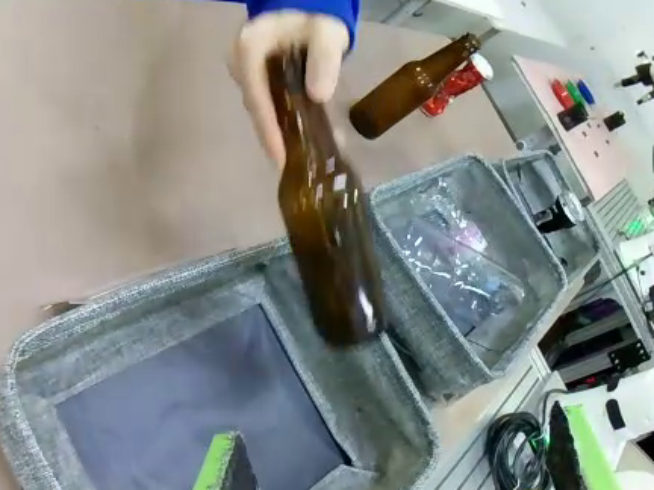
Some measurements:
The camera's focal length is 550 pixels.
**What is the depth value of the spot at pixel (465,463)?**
The depth is 76.9 cm.

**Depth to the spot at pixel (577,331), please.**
Close to 236.0 cm.

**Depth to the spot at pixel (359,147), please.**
Roughly 69.4 cm from the viewpoint.

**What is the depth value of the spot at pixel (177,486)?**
Close to 35.4 cm.

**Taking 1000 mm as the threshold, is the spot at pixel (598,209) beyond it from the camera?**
yes

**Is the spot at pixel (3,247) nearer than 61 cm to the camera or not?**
yes

